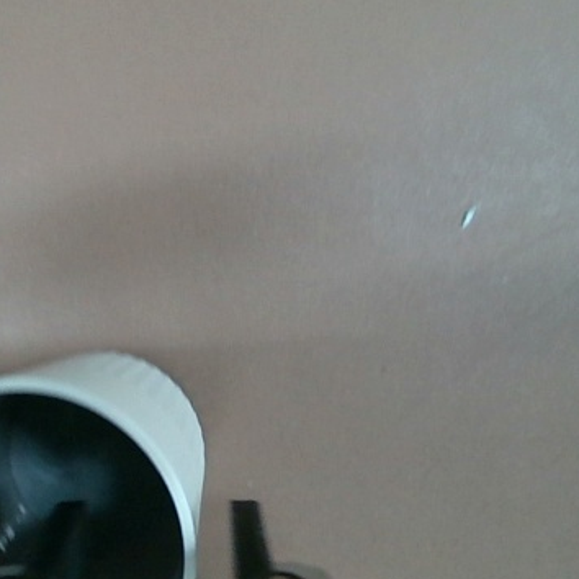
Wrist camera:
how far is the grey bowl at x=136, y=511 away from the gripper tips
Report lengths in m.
Around 0.065 m, I'd say.
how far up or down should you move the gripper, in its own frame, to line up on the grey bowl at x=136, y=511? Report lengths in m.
It's 0.022 m down in the gripper's frame.
